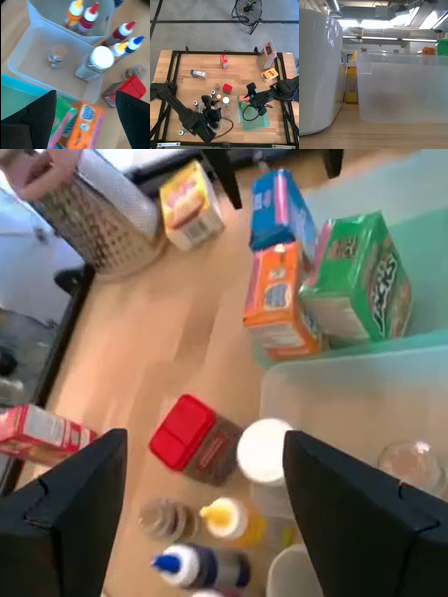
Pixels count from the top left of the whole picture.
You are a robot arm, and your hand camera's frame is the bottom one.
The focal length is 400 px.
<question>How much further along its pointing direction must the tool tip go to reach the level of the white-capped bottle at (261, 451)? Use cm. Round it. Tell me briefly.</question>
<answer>The white-capped bottle at (261, 451): 15 cm.</answer>
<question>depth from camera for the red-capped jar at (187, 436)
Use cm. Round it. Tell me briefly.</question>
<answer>Depth: 36 cm.</answer>
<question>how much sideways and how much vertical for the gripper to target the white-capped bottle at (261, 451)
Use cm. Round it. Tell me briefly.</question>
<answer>The offset is 6 cm to the right and 9 cm down.</answer>
